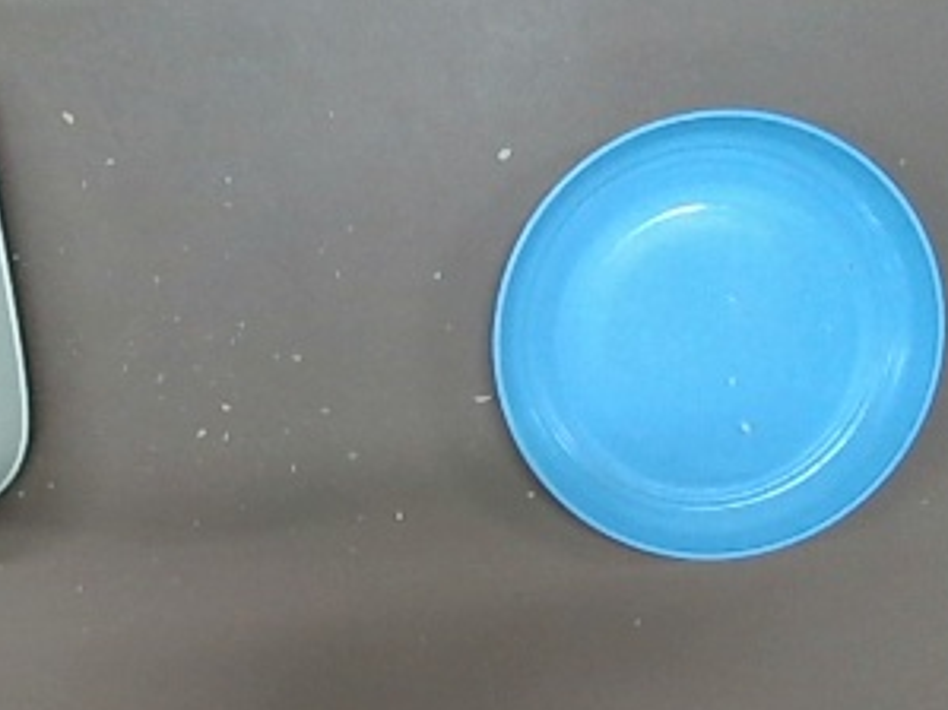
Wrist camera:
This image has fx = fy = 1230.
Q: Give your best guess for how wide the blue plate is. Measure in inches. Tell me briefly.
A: The estimated width of the blue plate is 7.7in.
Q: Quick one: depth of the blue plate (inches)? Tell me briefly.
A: The range from the camera to the blue plate is 21.8in.
